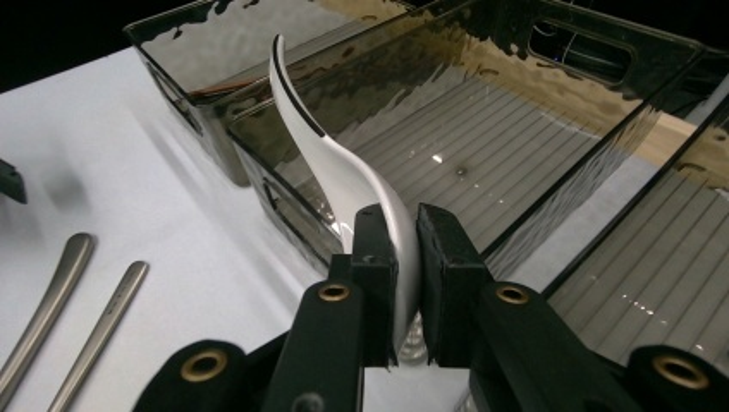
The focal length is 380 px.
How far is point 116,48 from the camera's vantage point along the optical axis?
478 mm

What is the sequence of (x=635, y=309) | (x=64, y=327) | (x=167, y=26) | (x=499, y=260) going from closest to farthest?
(x=499, y=260) < (x=635, y=309) < (x=64, y=327) < (x=167, y=26)

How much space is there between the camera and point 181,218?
0.883 ft

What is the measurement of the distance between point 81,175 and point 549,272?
0.360 m

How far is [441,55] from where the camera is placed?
0.314 metres

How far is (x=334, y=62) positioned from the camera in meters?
0.262

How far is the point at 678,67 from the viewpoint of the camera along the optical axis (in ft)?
0.808

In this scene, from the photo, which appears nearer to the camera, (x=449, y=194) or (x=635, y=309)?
(x=635, y=309)

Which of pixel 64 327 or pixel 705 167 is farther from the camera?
pixel 705 167

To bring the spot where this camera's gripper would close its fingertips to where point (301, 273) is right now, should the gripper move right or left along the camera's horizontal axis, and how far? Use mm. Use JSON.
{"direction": "left", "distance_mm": 48}

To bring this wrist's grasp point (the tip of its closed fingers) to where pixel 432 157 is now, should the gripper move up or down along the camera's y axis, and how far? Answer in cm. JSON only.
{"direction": "up", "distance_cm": 4.4}

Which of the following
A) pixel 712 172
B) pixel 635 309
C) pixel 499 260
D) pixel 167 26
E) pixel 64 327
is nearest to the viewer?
pixel 499 260

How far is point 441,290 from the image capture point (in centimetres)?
7.3

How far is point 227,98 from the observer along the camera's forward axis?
234 mm

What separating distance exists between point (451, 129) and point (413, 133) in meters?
0.031

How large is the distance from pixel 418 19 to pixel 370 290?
26.6cm

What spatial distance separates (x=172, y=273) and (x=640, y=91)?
0.351 m

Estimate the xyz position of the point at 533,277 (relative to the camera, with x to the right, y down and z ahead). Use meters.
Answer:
(0.100, 0.042, 0.219)

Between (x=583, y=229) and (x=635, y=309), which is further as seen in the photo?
(x=583, y=229)

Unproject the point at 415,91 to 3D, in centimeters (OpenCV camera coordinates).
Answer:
(4.3, -9.7, 31.6)

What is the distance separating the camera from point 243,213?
0.268 m

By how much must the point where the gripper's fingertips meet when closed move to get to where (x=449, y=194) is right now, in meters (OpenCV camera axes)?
(0.051, -0.014, 0.150)

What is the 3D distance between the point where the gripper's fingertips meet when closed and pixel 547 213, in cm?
10.7

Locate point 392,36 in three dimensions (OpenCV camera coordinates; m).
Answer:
(0.021, -0.126, 0.278)

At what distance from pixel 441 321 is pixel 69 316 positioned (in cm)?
25.1

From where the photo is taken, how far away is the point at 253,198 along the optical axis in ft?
0.903

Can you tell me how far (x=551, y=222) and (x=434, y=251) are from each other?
155 mm
